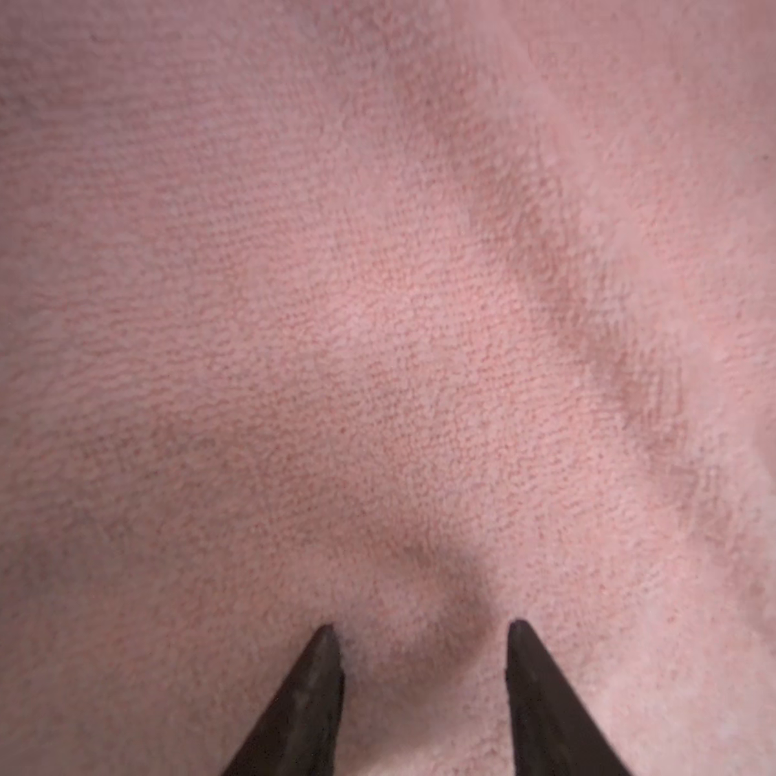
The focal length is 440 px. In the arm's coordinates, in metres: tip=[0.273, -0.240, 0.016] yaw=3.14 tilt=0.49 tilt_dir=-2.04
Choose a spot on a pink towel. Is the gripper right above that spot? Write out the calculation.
Pink towel: at (415, 321)
Where the gripper would land: (412, 634)
Gap right in the image ≈ 0.000 m
Gap up in the image ≈ 0.067 m
Image right, in the arm's axes = (cos(yaw), sin(yaw)) = (cos(3.14), sin(3.14)) = (-1.000, 0.002)
Image up, in the arm's axes = (-sin(yaw), cos(yaw)) = (-0.002, -1.000)
Move = gap right × image right + gap up × image up = 0.000 × (-1.000, 0.002) + 0.067 × (-0.002, -1.000) = (0.000, -0.067) m
New position = tip + move = (0.273, -0.240) + (0.000, -0.067) = (0.273, -0.307) m
Distance to move = √(0.000² + (-0.067)²) = 0.067 m
Lined up (within 0.02 m)? 0.067 ≥ 0.02, so no
